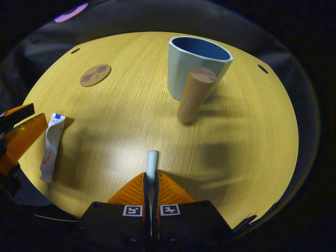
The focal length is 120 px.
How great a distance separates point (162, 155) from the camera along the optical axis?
0.148 meters

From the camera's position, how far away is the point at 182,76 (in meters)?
0.122

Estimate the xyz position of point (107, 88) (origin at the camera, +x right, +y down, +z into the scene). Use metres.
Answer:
(-0.115, -0.085, 0.184)

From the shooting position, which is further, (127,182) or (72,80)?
(72,80)

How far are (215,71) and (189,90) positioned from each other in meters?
0.048

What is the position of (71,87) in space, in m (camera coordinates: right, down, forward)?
(-0.236, -0.114, 0.185)

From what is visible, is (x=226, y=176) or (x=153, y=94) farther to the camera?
(x=153, y=94)

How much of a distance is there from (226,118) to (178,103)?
88 millimetres

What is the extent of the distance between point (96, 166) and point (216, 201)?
0.649 ft

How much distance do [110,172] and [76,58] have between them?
0.475 m

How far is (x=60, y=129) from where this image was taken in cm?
13.6

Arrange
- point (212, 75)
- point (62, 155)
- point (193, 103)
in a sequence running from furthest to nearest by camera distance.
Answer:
point (62, 155)
point (193, 103)
point (212, 75)

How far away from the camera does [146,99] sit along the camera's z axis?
178 millimetres

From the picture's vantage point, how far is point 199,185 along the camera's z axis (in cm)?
13.5

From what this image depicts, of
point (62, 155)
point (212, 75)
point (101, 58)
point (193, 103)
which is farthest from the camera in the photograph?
point (101, 58)

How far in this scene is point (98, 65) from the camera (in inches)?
8.26

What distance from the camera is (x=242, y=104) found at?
0.188 m

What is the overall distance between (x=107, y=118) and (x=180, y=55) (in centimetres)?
14.9

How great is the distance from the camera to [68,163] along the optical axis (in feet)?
0.418

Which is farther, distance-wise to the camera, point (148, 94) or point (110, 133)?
point (148, 94)

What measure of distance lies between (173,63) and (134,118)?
0.105 metres

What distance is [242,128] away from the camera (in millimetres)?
170

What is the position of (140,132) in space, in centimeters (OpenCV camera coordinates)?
(-3.9, 1.0, 15.8)
